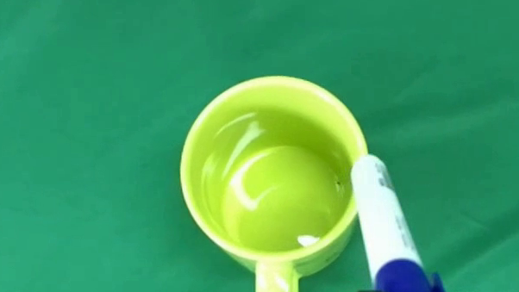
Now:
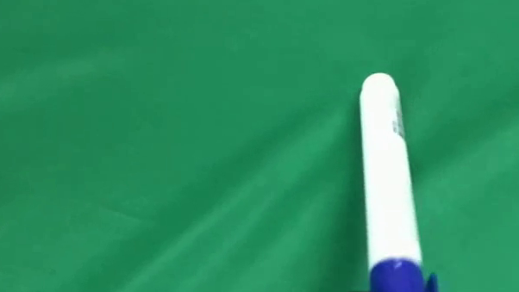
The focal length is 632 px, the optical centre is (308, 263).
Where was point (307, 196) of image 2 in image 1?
out of view
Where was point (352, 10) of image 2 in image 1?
out of view
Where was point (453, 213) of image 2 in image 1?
out of view
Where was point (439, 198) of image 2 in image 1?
out of view
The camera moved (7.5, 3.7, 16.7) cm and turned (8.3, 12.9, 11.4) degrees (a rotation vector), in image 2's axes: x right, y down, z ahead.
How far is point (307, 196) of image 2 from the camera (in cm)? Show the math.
Match in image 1: out of view, so can't triangulate
Depth by eye ≈ 23.4 cm
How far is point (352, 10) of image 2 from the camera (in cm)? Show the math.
Match in image 1: out of view, so can't triangulate
Depth by eye ≈ 26.0 cm
